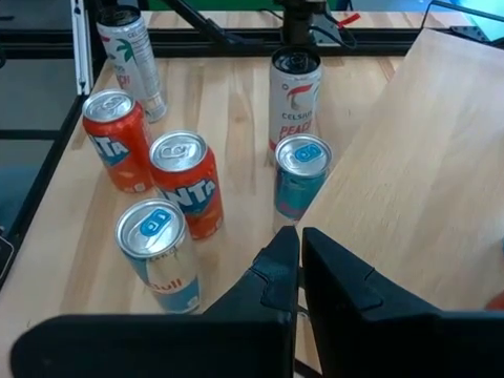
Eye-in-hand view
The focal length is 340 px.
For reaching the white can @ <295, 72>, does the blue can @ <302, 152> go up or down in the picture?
up

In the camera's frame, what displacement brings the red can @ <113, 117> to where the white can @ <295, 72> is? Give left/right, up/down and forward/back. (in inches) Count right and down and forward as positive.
(7.5, -1.8, 0.1)

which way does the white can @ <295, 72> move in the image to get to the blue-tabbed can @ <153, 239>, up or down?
down

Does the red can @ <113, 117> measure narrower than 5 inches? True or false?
True.

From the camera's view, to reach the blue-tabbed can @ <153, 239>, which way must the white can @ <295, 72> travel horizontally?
left

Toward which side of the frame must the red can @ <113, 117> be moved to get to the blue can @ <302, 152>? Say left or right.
right

